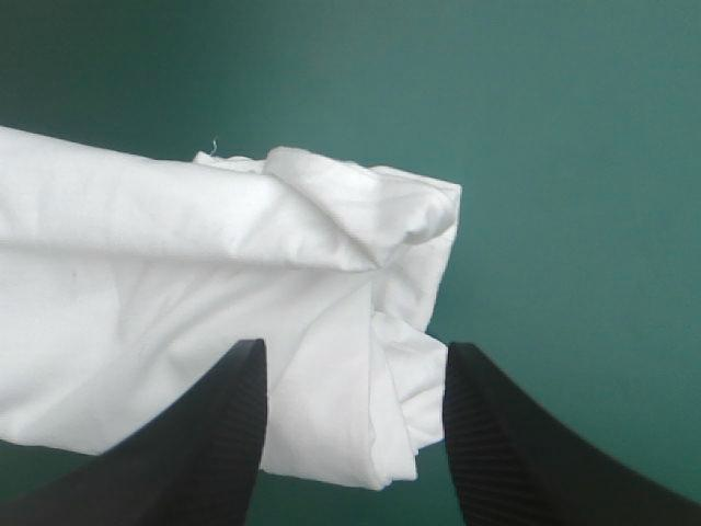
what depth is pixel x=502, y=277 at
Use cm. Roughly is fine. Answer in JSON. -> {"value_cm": 24}
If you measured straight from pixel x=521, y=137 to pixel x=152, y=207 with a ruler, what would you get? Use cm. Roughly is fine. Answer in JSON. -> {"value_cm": 15}
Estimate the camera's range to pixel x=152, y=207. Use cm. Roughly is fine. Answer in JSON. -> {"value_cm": 19}
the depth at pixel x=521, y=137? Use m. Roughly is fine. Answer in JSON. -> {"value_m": 0.24}
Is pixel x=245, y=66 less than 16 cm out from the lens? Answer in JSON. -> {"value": false}
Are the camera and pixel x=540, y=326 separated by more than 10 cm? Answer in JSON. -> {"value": true}
